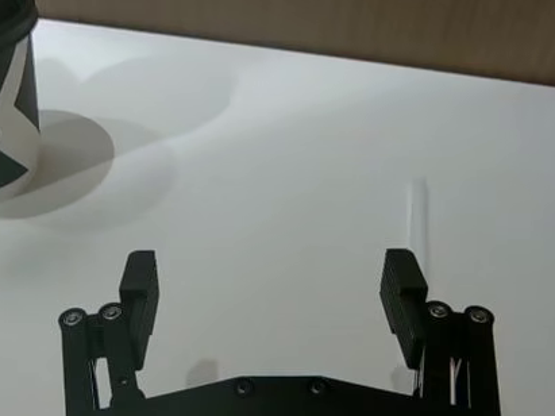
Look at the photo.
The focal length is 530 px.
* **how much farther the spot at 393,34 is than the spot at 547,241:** 8.3 centimeters
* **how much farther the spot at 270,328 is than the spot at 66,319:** 8.9 centimeters
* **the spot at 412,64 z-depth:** 40.4 centimeters
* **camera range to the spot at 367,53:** 40.1 centimeters
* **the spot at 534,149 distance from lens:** 35.6 centimeters
